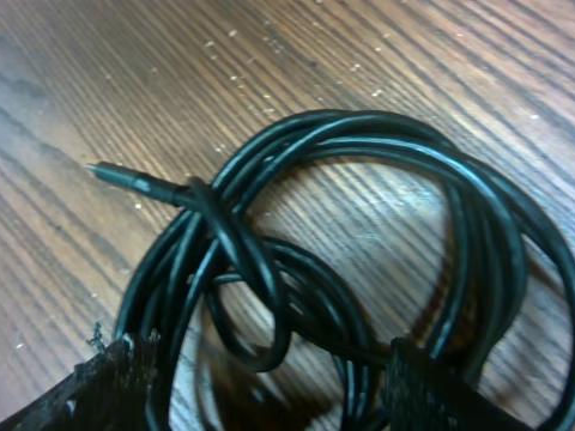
What is the distance between the camera and pixel x=107, y=356, in inches? Number only. -> 3.0
Pick the farther one: pixel x=232, y=352 or pixel x=19, y=358. -> pixel x=19, y=358
Distance of pixel x=194, y=73 from the lens, in inches? Number only. -> 6.3
How far is pixel x=309, y=55 from me, looking through this camera, in inches? Number only. -> 5.7
what is distance of pixel x=386, y=232 to the camera
Measure in inches. Number only. -> 5.1
